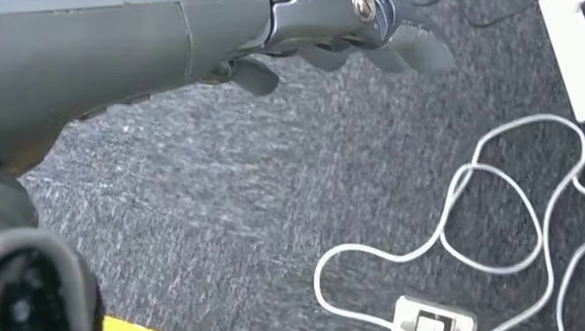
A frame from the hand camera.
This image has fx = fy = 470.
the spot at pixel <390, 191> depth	0.76 metres.
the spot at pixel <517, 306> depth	0.69 metres.
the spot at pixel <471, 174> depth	0.75 metres.
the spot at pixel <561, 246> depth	0.71 metres.
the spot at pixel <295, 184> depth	0.78 metres.
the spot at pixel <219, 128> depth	0.81 metres.
